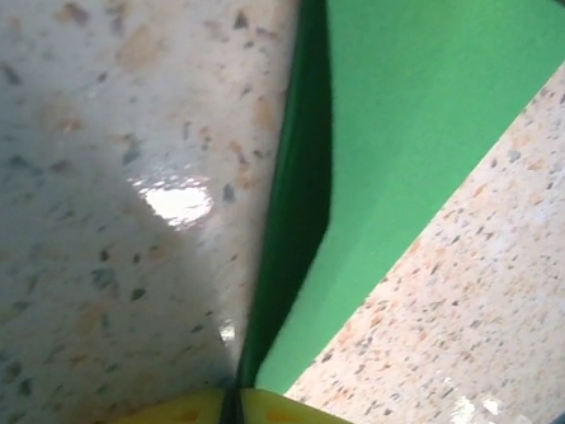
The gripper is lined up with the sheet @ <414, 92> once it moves three centimetres right and six centimetres up.
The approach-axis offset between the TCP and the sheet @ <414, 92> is two centimetres.
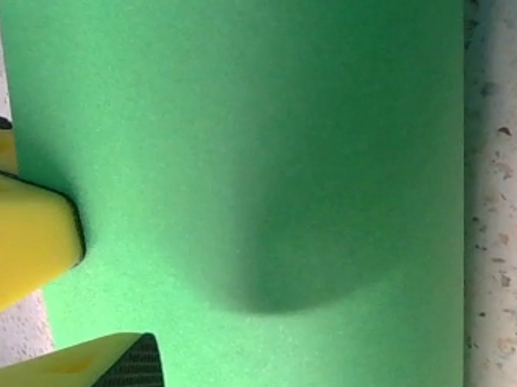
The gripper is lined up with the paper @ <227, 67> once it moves two centimetres left and four centimetres up.
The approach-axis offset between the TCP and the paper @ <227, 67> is two centimetres.
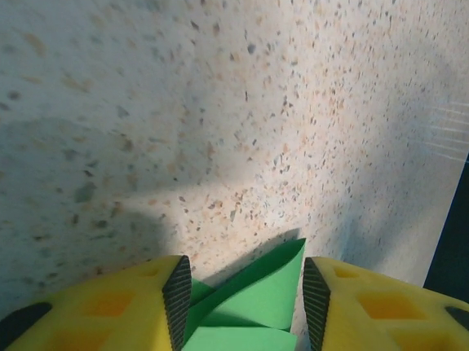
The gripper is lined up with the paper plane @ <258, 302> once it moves one centimetre right and four centimetres down.
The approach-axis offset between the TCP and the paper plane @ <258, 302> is two centimetres.
